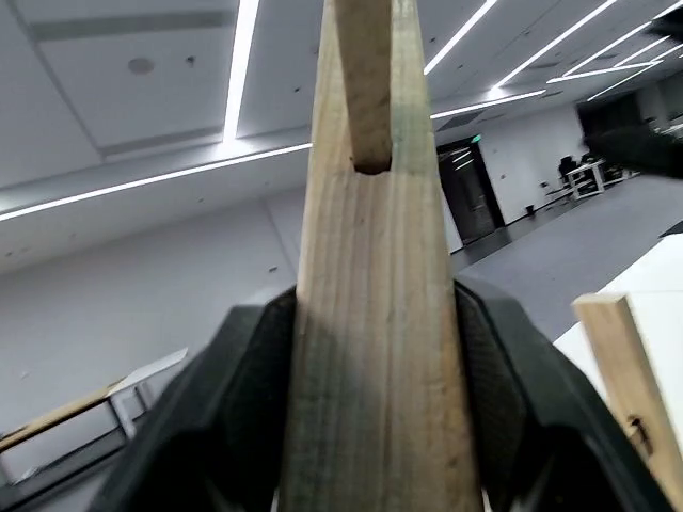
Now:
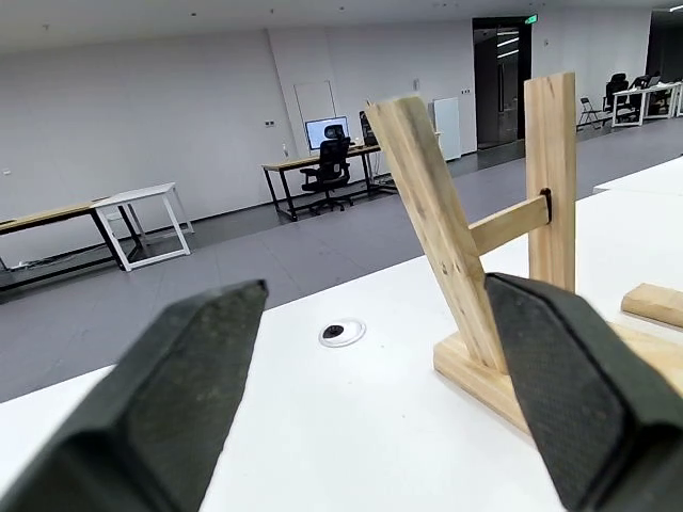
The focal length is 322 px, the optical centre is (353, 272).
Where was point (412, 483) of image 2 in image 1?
out of view
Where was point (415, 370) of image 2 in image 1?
out of view
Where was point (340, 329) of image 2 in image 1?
out of view
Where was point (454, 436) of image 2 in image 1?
out of view
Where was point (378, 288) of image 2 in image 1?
hidden
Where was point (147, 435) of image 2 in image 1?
on the gripper
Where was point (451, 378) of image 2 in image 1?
out of view
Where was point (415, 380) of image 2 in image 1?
out of view
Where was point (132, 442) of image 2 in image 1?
on the gripper
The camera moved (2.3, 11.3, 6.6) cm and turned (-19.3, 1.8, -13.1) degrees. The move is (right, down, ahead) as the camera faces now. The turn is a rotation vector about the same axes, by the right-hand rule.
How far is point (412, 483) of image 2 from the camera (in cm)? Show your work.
In image 1: out of view, so can't triangulate
Estimated depth: about 22.0 cm
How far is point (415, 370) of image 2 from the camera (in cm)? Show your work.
In image 1: out of view, so can't triangulate
Estimated depth: about 31.4 cm
